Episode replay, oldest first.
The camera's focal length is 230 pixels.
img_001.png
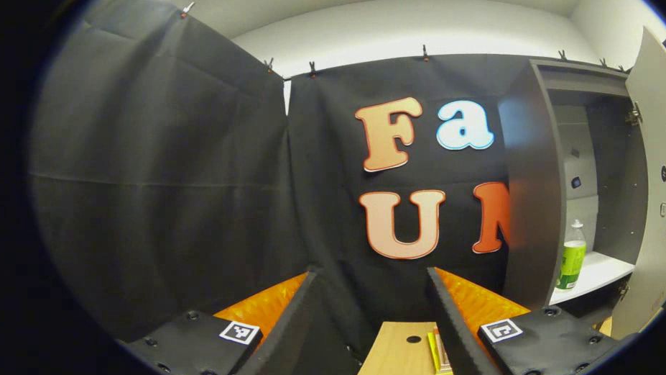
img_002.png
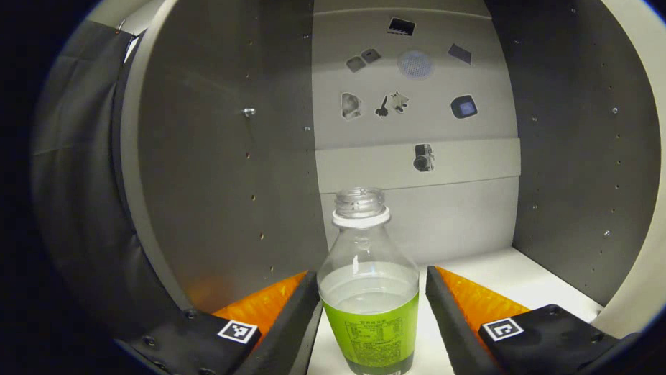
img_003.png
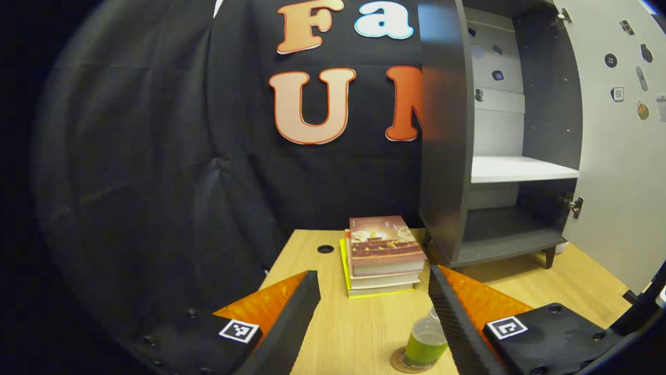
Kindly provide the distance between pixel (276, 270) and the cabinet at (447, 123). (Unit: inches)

24.2 inches

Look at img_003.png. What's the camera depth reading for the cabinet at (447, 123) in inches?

16.1 inches

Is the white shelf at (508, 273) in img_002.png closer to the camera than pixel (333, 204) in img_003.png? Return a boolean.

True

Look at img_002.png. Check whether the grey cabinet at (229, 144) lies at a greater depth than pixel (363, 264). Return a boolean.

True

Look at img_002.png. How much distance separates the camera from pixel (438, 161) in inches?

12.6 inches

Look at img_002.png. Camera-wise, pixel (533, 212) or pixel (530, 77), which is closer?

Pixel (530, 77)

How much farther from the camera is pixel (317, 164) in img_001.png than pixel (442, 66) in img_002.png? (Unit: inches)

25.6 inches

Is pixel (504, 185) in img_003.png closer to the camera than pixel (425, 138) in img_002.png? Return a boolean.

False

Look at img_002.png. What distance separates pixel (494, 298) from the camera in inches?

3.3 inches

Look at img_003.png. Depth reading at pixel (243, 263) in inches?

35.0 inches

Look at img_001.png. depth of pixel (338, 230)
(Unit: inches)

37.1 inches

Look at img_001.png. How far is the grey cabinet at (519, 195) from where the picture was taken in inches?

18.7 inches

